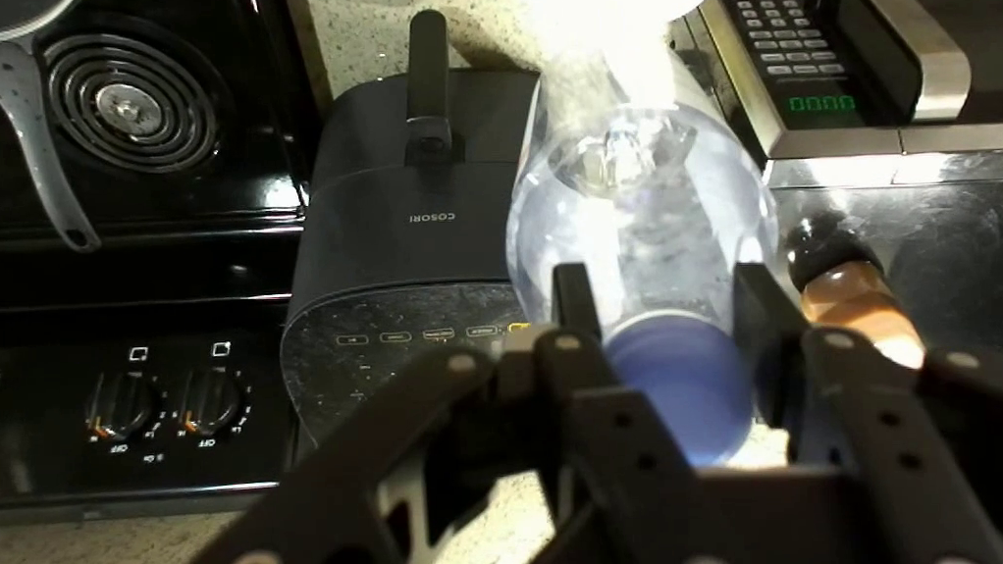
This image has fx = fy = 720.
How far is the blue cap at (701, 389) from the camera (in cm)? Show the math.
Actual size ≈ 3.2 cm
Edges: (643, 320), (744, 440)
Apparent size = √((744 - 643)² + (440 - 320)²) = 157 px
Depth = focal length · actual size / apparent size = 720 · 3.2 / 157 = 14.7 cm
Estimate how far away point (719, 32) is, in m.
0.560
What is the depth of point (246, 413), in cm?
60.3
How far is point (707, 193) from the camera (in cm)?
18.4
